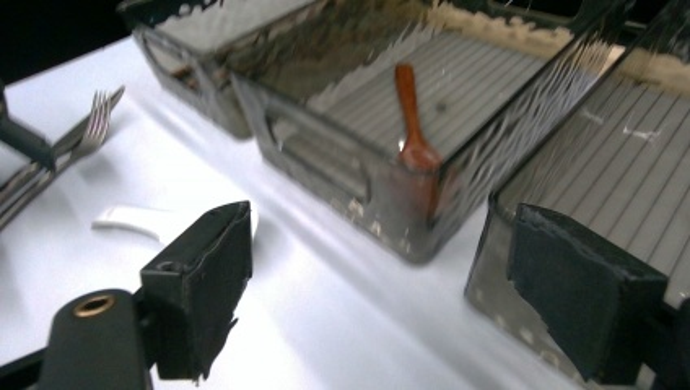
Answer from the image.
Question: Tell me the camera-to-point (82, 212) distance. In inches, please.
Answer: 10.1

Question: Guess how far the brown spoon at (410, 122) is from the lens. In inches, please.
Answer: 10.7

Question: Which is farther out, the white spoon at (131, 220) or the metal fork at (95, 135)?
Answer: metal fork

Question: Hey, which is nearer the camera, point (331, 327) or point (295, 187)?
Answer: point (331, 327)

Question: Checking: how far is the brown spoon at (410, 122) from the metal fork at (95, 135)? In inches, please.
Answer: 10.8

